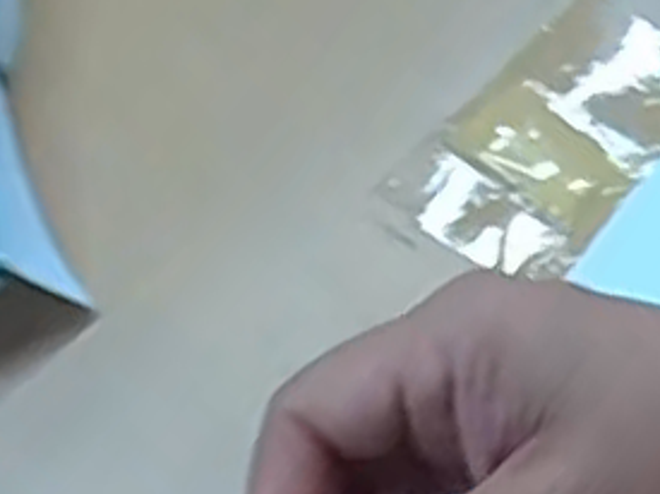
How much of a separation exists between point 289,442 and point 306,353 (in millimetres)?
116

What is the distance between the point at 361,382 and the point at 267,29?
0.20 metres

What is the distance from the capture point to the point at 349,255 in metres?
0.38

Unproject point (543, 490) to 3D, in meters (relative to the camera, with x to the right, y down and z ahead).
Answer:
(0.035, 0.040, 0.228)

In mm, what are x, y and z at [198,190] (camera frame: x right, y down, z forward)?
(-35, -15, 389)

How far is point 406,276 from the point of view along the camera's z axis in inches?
14.64

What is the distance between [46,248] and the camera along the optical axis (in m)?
0.37

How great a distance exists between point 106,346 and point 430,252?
86 millimetres

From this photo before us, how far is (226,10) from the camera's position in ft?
1.41

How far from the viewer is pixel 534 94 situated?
40.1 centimetres

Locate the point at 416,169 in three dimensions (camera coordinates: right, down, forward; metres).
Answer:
(0.024, -0.021, 0.390)

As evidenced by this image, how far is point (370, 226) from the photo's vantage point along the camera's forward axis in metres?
0.38

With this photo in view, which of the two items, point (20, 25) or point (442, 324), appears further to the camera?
point (20, 25)

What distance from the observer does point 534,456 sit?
23.0 centimetres

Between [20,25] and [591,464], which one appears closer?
[591,464]

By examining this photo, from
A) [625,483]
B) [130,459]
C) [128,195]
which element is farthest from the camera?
[128,195]

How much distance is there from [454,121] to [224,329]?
9.0 centimetres

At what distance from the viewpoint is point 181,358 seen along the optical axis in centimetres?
36.3

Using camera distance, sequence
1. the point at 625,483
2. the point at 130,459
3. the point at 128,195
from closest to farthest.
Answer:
the point at 625,483
the point at 130,459
the point at 128,195

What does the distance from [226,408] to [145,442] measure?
0.02m

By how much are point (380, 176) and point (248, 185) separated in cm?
3.5

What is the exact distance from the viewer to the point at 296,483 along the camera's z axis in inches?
9.72

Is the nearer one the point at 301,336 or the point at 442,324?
the point at 442,324
